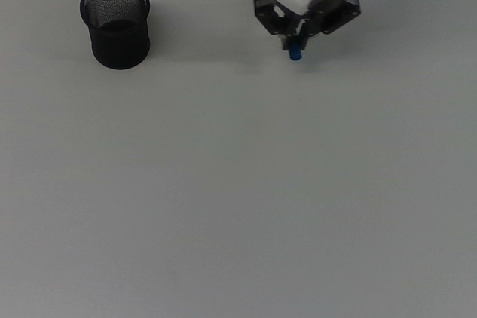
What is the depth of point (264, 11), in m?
0.805
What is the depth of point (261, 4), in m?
0.806
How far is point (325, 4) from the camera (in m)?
0.753
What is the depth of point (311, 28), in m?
0.834
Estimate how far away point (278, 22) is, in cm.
84.5
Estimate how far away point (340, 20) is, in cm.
83.2
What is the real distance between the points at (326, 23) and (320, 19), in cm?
3.5
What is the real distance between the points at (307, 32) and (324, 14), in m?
0.056
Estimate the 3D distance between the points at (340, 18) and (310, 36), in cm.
5.7
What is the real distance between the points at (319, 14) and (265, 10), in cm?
6.4
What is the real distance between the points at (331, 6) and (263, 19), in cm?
9.4
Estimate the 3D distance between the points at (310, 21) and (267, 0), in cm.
6.7
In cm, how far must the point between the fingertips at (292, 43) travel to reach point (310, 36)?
3.3
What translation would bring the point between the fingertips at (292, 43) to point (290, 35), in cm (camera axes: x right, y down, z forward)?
-0.8, -0.6, -3.8
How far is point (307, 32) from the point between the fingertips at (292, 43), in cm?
4.6
